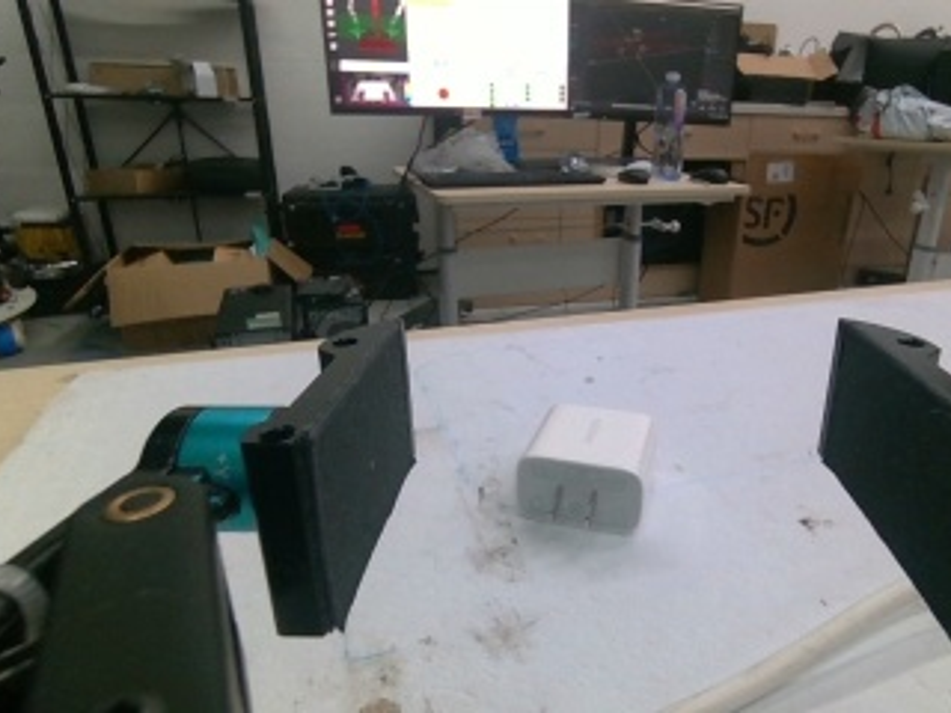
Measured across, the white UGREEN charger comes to 1.8 in.
